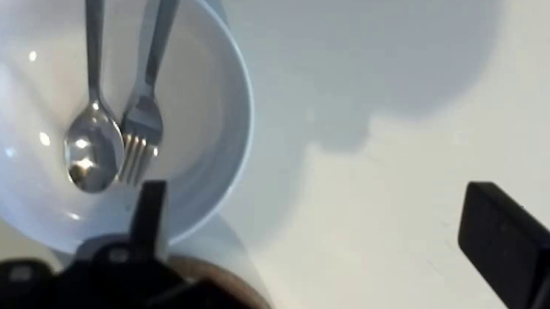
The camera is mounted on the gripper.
For this photo, is pixel (294, 139) or pixel (29, 44) closer to the camera? Answer: Pixel (29, 44).
Need depth of pixel (433, 280) from the camera. Answer: 40.5 centimetres.
From where this photo was taken, how far away is pixel (68, 160)? Answer: 34.0 centimetres.
i need the depth for pixel (388, 156) Answer: 37.6 centimetres.
Quick sanity check: pixel (81, 157) more than 90 centimetres out from the camera? Answer: Nope.
